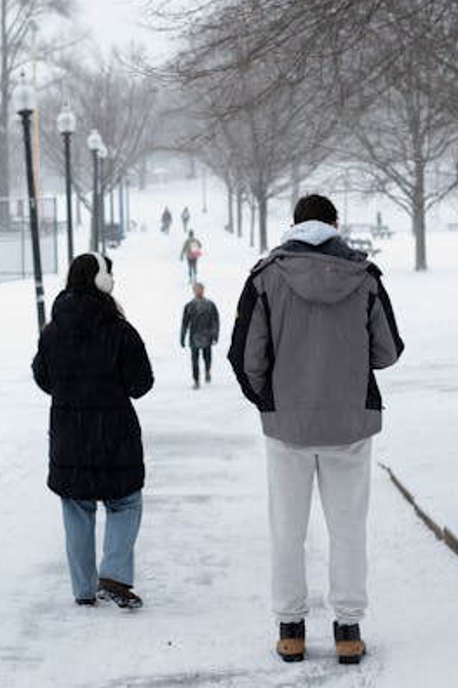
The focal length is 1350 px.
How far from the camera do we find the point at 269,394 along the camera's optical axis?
5.42 meters

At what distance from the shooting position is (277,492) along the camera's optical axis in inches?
216

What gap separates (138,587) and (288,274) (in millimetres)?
2384

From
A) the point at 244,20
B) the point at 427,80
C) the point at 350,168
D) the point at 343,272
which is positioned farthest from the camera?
the point at 350,168

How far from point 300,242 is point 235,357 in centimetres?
52

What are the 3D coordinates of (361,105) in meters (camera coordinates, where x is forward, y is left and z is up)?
(11.59, -1.13, 2.04)

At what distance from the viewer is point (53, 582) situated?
708 cm

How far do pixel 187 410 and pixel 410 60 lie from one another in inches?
188

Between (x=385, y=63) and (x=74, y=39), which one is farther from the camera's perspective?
(x=74, y=39)

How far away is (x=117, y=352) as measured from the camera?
21.5 ft

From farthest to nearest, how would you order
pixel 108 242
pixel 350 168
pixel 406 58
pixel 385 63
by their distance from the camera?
pixel 108 242 → pixel 350 168 → pixel 406 58 → pixel 385 63

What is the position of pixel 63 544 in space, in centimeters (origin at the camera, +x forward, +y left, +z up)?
(808, 99, -120)

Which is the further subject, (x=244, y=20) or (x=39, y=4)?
(x=39, y=4)

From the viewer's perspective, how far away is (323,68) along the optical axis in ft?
34.2

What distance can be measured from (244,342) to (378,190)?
36835 millimetres

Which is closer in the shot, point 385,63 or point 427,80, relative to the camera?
point 385,63

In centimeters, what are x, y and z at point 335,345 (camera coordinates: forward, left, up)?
(535, -42, -1)

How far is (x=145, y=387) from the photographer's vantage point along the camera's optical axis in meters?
6.59

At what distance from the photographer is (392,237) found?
79490 mm

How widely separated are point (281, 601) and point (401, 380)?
1229cm

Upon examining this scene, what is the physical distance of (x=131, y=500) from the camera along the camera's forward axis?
6.56 meters

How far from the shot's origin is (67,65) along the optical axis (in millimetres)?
61107

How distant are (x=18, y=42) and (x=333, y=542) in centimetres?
6055
